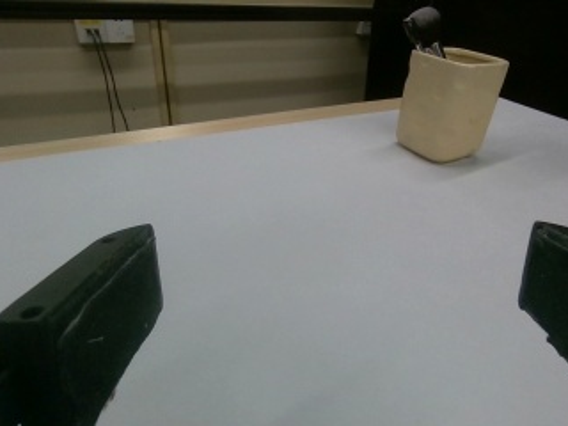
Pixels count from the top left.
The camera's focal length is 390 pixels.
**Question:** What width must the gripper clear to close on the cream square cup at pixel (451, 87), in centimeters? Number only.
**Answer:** 9.8

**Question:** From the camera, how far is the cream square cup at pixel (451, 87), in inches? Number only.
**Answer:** 15.2

